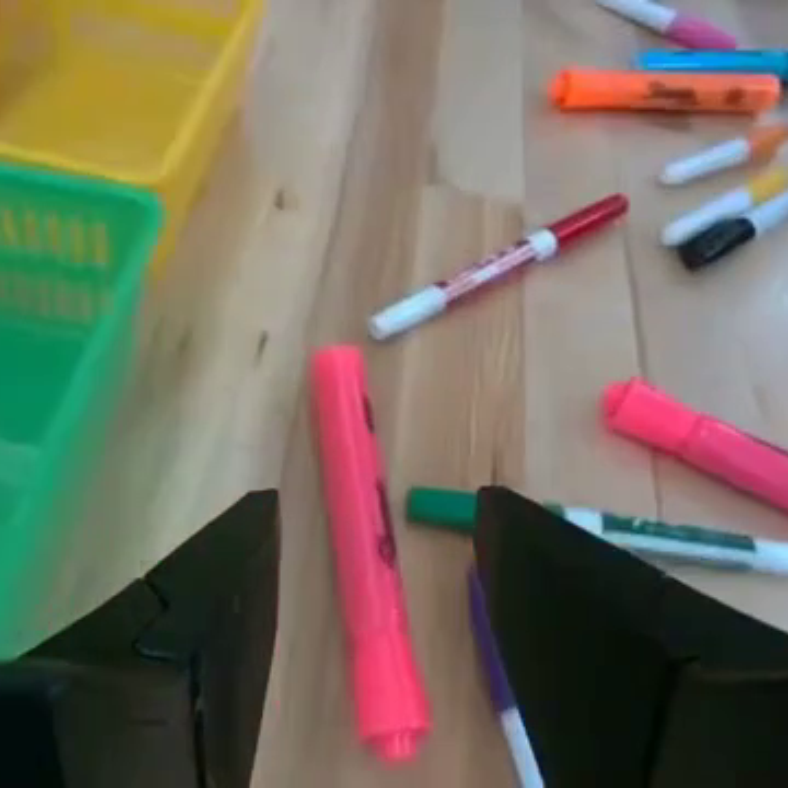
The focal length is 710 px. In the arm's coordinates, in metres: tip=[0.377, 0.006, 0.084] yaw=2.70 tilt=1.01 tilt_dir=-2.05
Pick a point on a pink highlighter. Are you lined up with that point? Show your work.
Pink highlighter: at (360, 557)
Where the gripper would land, going straight down: (337, 696)
Offset right in the image ≈ 0.005 m
Offset up in the image ≈ 0.031 m
Image right, in the arm's axes = (cos(yaw), sin(yaw)) = (cos(2.70), sin(2.70)) = (-0.904, 0.427)
Image up, in the arm's axes = (-sin(yaw), cos(yaw)) = (-0.427, -0.904)
Move = offset right * image right + offset up * image up = 0.005 * (-0.904, 0.427) + 0.031 * (-0.427, -0.904) = (-0.018, -0.026) m
Target = tip + move = (0.377, 0.006) + (-0.018, -0.026) = (0.359, -0.020) m
Length of the move = sqrt((-0.018)^2 + (-0.026)^2) = 0.032 m
Lined up (within 0.02 m)? 0.032 >= 0.02, so no
